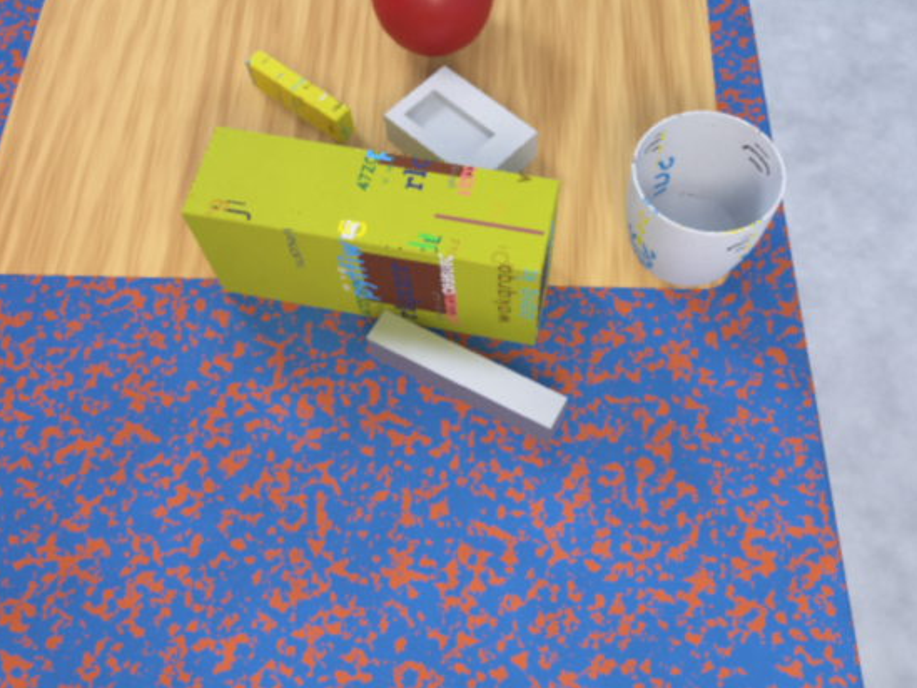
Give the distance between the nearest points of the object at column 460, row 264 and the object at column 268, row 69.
approximately 5.7 centimetres

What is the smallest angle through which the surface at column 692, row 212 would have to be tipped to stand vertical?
approximately 90°

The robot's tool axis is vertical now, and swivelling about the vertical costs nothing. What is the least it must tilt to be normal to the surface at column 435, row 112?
approximately 1°

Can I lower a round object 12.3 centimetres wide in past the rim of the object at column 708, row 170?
no

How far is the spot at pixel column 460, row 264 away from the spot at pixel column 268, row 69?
approximately 21.1 centimetres

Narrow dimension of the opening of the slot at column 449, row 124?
approximately 2.5 centimetres

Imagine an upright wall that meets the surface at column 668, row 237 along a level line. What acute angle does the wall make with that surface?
approximately 1°

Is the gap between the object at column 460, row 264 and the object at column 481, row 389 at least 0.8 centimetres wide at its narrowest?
no

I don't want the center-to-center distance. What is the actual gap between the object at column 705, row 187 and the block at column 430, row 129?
approximately 6.5 centimetres

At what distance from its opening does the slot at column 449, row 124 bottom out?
approximately 0.7 centimetres

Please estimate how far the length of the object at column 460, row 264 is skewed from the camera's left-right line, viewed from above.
approximately 12°

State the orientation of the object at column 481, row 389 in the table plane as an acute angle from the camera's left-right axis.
approximately 29°

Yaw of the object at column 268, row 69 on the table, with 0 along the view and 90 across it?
approximately 46°

